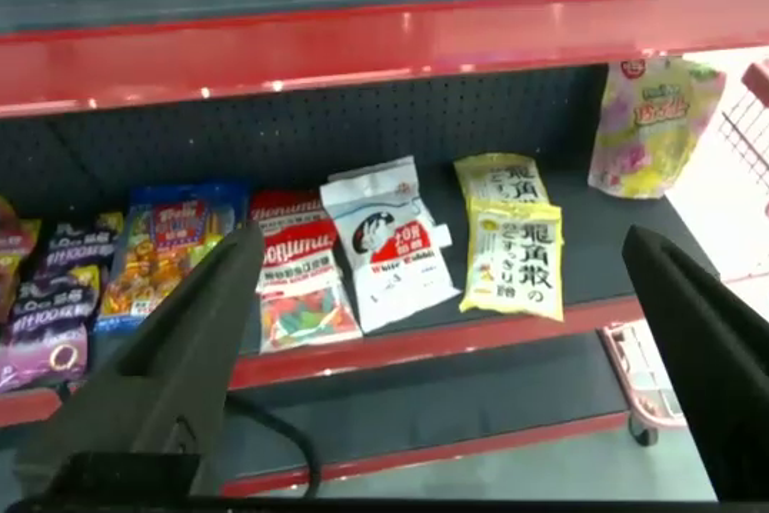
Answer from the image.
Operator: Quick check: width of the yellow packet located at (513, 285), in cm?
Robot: Probably around 12.6 cm.
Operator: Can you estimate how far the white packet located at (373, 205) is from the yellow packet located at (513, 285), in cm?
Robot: roughly 22.1 cm
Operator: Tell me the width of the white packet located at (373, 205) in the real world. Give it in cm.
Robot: Around 12.3 cm, I'd say.
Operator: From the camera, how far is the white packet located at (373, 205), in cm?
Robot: 66.5 cm.
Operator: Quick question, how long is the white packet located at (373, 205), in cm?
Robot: I'd guess 21.2 cm.
